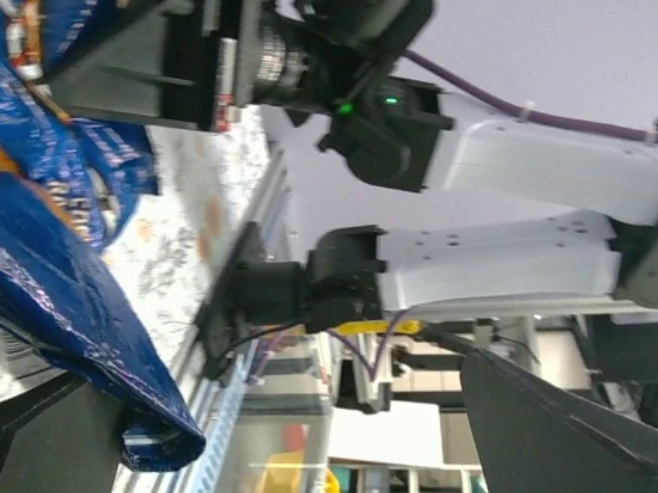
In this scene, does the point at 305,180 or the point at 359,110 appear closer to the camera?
the point at 359,110

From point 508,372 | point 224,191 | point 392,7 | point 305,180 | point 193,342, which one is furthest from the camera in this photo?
point 305,180

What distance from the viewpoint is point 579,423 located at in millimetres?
90

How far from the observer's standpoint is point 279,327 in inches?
19.35

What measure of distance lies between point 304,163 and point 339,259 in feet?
1.170

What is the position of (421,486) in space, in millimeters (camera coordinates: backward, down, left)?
(-3624, 1640, -630)

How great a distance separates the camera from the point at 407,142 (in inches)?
15.14

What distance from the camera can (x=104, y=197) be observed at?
0.276 meters

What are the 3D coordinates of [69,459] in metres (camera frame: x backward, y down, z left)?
(-0.101, 0.042, 0.051)

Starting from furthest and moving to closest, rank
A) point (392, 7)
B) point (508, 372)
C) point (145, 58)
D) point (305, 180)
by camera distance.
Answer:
point (305, 180) → point (392, 7) → point (145, 58) → point (508, 372)

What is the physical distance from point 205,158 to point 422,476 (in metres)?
3.668

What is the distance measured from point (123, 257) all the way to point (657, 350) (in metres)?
1.034

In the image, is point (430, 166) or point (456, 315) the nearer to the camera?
point (430, 166)

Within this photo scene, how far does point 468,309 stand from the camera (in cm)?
87.8

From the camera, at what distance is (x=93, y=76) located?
0.269m

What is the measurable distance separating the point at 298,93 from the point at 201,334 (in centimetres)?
21.1

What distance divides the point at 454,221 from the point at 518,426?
740 mm

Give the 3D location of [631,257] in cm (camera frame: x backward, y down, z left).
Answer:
(-43.7, 0.9, -24.0)

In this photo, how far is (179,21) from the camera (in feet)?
0.972

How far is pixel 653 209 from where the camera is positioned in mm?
413

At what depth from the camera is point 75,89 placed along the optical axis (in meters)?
0.264

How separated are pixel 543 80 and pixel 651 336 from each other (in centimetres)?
59.5

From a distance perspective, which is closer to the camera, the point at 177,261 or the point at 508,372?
the point at 508,372
